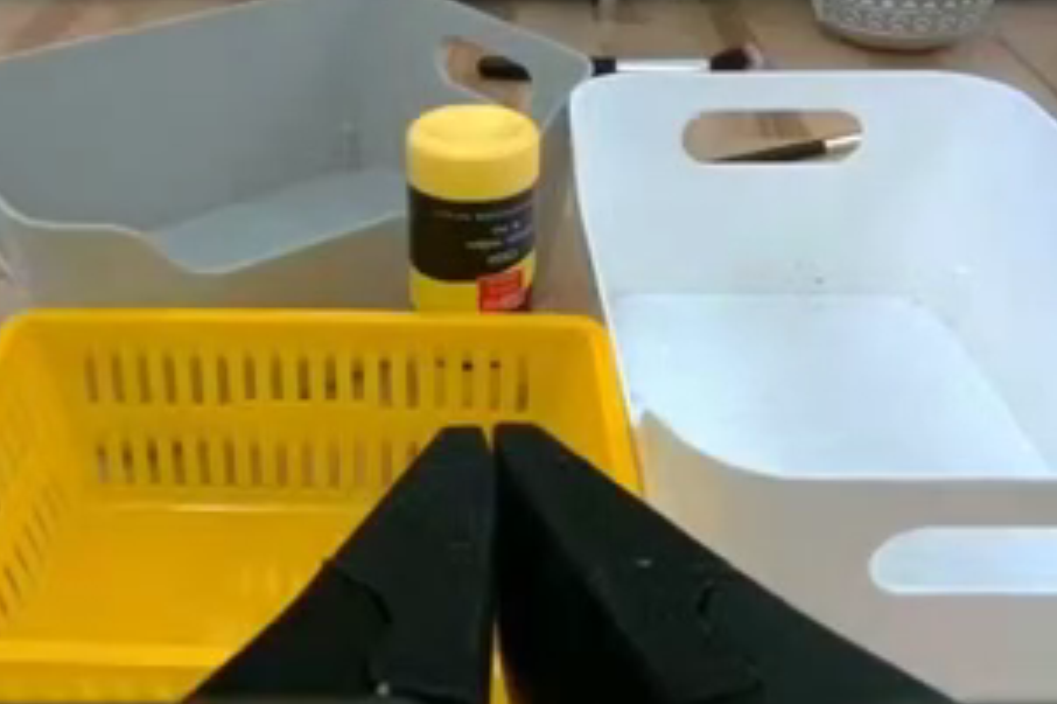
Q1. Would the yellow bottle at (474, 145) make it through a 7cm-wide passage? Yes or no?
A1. Yes.

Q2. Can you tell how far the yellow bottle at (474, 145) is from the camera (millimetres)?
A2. Close to 282mm.

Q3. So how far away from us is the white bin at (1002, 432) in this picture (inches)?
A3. 13.0in from the camera.

